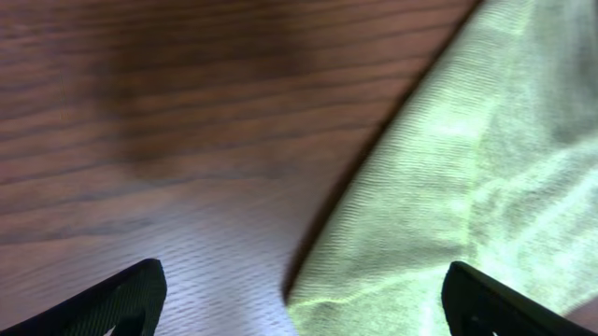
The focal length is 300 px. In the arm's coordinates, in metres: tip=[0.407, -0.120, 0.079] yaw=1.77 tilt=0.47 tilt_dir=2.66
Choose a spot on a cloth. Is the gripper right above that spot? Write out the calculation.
Cloth: pixel (472, 191)
Going straight down, the gripper lands at: (253, 212)
Error right in the image ≈ 0.160 m
Error up in the image ≈ 0.006 m
Image right, in the arm's axes = (cos(yaw), sin(yaw)) = (cos(1.77), sin(1.77)) = (-0.198, 0.980)
Image up, in the arm's axes = (-sin(yaw), cos(yaw)) = (-0.980, -0.198)
Move = error right × image right + error up × image up = 0.160 × (-0.198, 0.980) + 0.006 × (-0.980, -0.198) = (-0.038, 0.156) m
Target = tip + move = (0.407, -0.120) + (-0.038, 0.156) = (0.369, 0.036) m
Length of the move = √((-0.038)² + 0.156²) = 0.161 m
Lined up (within 0.02 m)? 0.161 ≥ 0.02, so no
